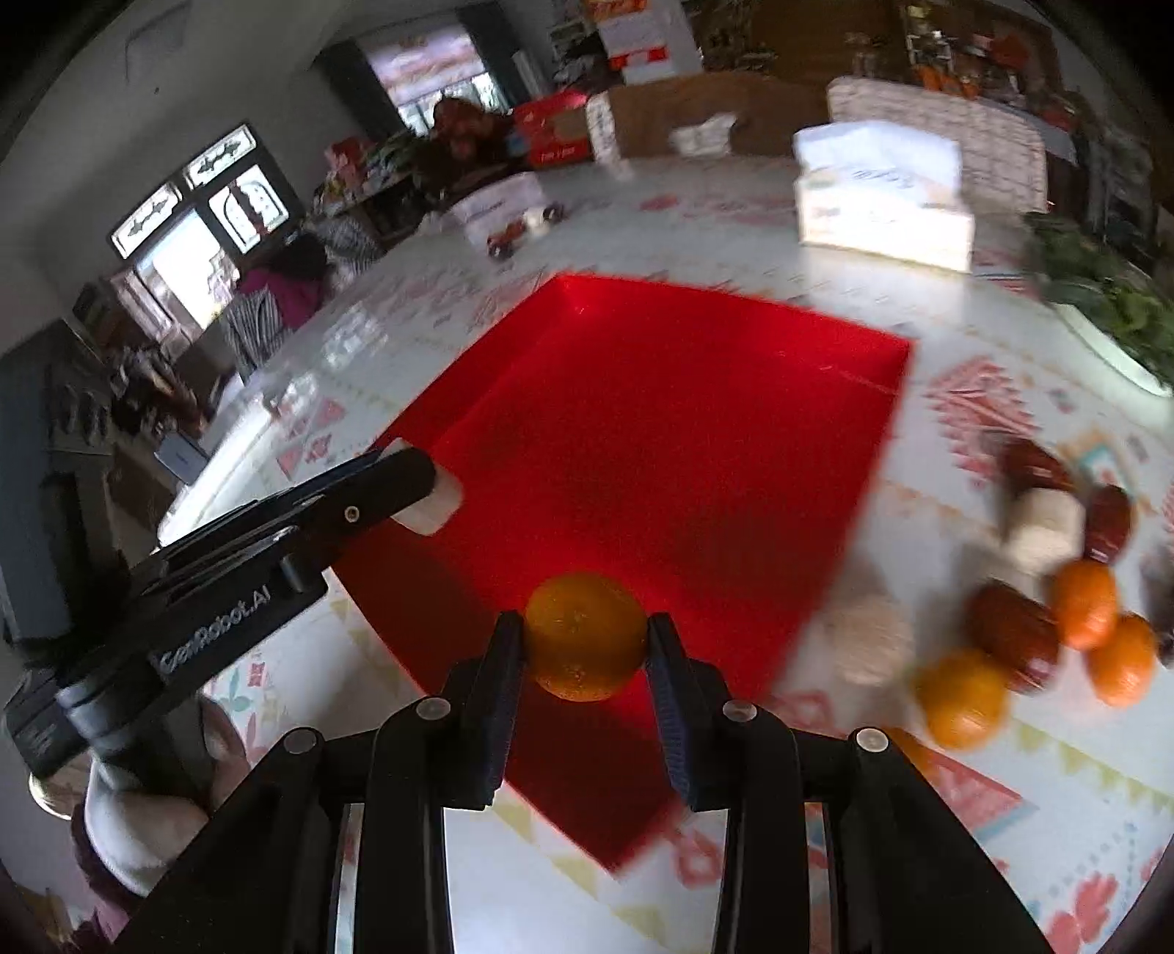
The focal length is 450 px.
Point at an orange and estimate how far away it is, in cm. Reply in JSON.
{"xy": [585, 630], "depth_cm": 10.3}
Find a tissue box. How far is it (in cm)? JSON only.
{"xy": [841, 210], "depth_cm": 22.9}
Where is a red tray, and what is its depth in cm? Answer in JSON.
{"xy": [687, 445], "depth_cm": 20.0}
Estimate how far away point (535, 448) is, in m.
0.23
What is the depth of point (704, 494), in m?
0.18
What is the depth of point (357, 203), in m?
3.06
